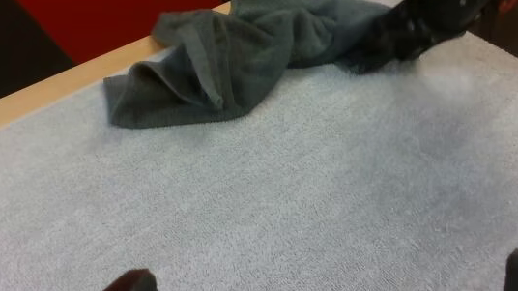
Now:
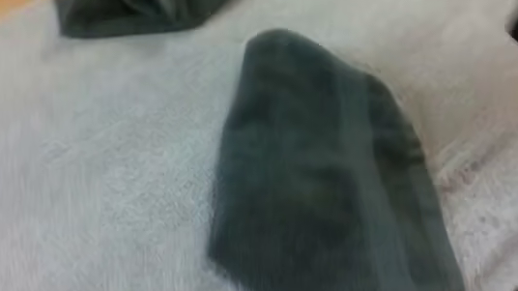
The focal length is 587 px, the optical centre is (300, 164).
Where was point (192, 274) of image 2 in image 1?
out of view
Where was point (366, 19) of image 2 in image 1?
[414, 109]
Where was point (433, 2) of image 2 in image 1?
[482, 92]
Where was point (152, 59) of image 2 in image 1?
[198, 150]
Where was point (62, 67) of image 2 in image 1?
[109, 157]
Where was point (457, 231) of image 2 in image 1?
out of view
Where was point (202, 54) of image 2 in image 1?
[248, 145]
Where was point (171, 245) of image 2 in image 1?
out of view
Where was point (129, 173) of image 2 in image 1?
[174, 273]
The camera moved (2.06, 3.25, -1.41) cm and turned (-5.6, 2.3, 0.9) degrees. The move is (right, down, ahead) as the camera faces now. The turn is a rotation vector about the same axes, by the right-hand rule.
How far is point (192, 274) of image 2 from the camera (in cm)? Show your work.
Same point in image 1: out of view, so can't triangulate
Depth ≈ 40.5 cm
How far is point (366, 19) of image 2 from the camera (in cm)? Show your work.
Same point in image 1: (414, 109)
Lens distortion: small
With the camera's turn undone = (414, 109) rotated by (5.6, -2.3, -0.9) degrees = (390, 49)
Parallax in y = 49 - 19 = 30 px
Pixels from centre = 49 - 164 = -115 px
Depth = (focal length × move down - pixels from centre × move ahead) / parallax = (587 × 3.25 - (-115) × (-1.41)) / 30 = (1907.75 - 162.15) / 30 = 1745.6 / 30 = 58.2 cm
